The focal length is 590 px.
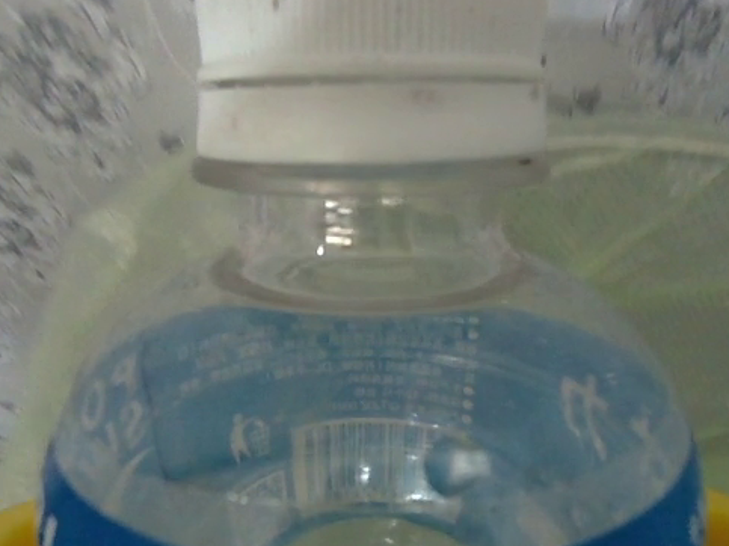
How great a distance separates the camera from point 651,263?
0.197m

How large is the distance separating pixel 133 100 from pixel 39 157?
5.1 centimetres

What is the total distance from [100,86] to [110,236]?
7.9cm

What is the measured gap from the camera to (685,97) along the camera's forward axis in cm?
23.6

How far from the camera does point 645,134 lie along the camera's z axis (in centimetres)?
17.2

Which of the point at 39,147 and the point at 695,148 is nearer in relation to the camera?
the point at 695,148

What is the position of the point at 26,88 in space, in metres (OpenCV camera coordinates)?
(-0.122, -0.067, 0.210)

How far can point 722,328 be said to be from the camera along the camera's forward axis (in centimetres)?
20.4

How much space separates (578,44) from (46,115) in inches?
7.89

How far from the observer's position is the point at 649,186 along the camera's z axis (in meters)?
0.177

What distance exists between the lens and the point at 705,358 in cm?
21.7

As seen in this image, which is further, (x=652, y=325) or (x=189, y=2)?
(x=652, y=325)

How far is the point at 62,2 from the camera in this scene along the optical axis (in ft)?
0.616

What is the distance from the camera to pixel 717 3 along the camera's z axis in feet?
0.672

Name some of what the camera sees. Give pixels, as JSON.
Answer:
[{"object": "clear bottle", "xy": [366, 367]}, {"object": "white cap", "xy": [369, 35]}]

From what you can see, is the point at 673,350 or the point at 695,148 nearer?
the point at 695,148

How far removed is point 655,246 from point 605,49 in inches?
3.11

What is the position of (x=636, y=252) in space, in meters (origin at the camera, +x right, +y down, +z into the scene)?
(0.091, -0.007, 0.195)
